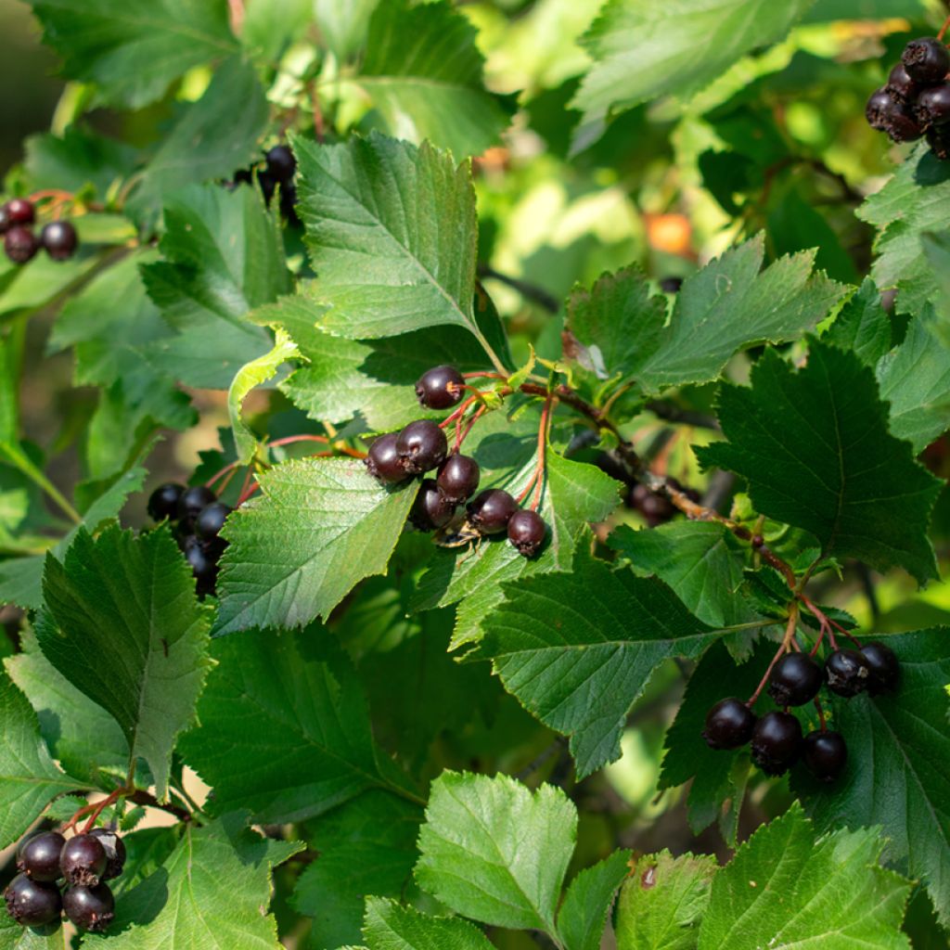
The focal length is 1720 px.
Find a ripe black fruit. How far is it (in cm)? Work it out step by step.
Pixel: (776, 742)
Edge pixels: (770, 775), (782, 712)
Size in the image = √((782 - 770)² + (775 - 712)²) = 64 px
Physical size ≈ 1.1 cm
Depth = focal length · physical size / size in the image = 1720 · 1.1 / 64 = 29.6 cm
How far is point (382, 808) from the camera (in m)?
0.362
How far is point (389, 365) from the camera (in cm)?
34.4
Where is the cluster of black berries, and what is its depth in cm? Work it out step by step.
Pixel: (449, 472)
Edge pixels: (407, 425), (525, 556)
Size in the image = √((525 - 407)² + (556 - 425)²) = 176 px
Physical size ≈ 3.2 cm
Depth = focal length · physical size / size in the image = 1720 · 3.2 / 176 = 31.3 cm
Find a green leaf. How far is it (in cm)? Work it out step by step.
Pixel: (128, 636)
Edge pixels: (100, 536), (164, 794)
Size in the image = √((164 - 100)² + (794 - 536)²) = 266 px
Physical size ≈ 4.9 cm
Depth = focal length · physical size / size in the image = 1720 · 4.9 / 266 = 31.7 cm
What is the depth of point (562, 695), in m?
0.303
